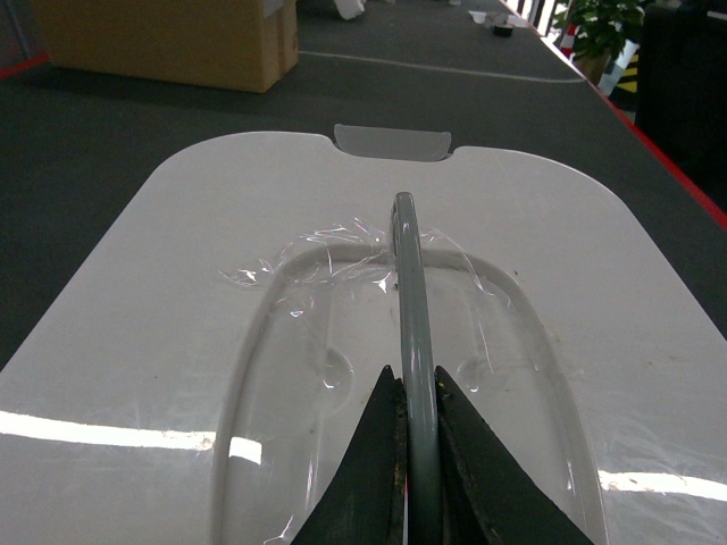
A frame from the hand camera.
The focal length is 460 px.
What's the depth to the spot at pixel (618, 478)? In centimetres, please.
~11.6cm
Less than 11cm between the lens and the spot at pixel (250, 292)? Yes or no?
no
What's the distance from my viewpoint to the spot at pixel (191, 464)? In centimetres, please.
~11.3cm
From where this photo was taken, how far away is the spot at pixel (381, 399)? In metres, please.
~0.087m
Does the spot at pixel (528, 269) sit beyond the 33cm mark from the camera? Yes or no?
no
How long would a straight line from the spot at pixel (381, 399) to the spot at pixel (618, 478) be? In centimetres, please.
~7.4cm
